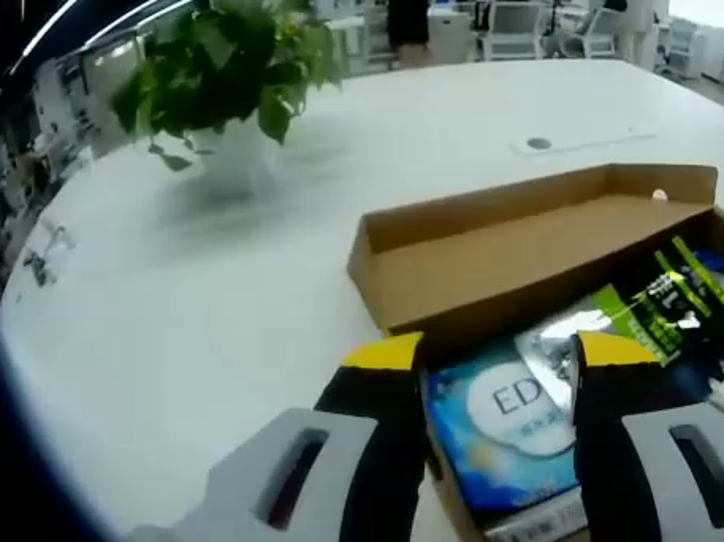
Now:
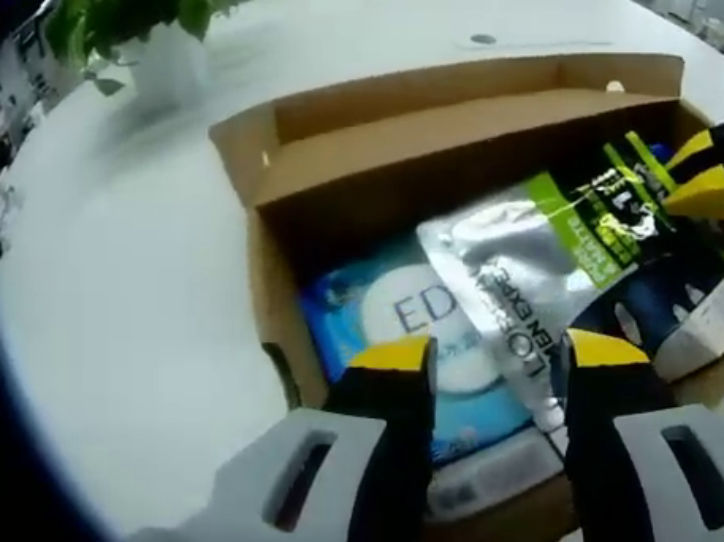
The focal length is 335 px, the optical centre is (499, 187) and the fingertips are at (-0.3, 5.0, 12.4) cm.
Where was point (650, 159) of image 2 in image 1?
[693, 261]
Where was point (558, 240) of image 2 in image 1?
[620, 337]
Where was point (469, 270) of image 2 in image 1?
[553, 364]
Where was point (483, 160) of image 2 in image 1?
[561, 278]
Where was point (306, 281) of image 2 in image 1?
[422, 378]
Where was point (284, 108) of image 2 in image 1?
[374, 221]
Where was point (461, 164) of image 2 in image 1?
[544, 282]
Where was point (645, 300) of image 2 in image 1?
[686, 377]
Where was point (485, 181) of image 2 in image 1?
[562, 293]
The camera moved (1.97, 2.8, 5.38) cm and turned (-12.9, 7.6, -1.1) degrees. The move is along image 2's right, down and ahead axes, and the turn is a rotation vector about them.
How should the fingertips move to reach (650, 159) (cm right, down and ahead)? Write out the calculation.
Same point in image 1: (693, 261)
Lens distortion: too large to triangulate
Estimated depth ~ 20.9 cm
Right of the camera ~ 10.1 cm
Down from the camera ~ -1.9 cm
Offset = (right, down, depth) - fingertips = (10.1, -1.9, 20.9) - (-0.3, 5.0, 12.4) = (10.4, -6.9, 8.5) cm
If I closed now, would that point be between the fingertips? no
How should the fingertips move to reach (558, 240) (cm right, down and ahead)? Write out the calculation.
Same point in image 1: (620, 337)
Lens distortion: too large to triangulate
Estimated depth ~ 17.3 cm
Right of the camera = (x - centre x) * depth / focal length = (558 - 499) * 17.3 / 335 = 3.0 cm
Down from the camera = (y - centre y) * depth / focal length = (240 - 187) * 17.3 / 335 = 2.7 cm
Offset = (right, down, depth) - fingertips = (3.0, 2.7, 17.3) - (-0.3, 5.0, 12.4) = (3.3, -2.3, 4.9) cm
If I closed now, would that point be between the fingertips? no
